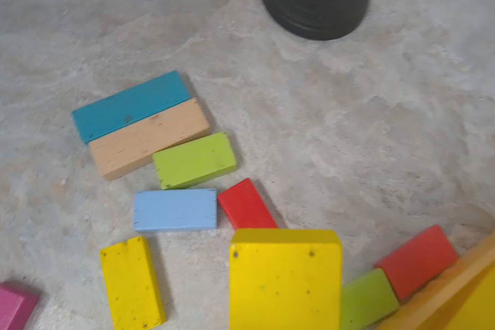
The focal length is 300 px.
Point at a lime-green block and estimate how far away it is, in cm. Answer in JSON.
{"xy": [188, 163], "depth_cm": 24.4}
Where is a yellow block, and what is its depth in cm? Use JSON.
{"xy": [284, 264], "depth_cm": 8.2}
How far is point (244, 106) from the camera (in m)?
0.283
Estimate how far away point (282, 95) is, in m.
0.291
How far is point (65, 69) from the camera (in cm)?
27.4
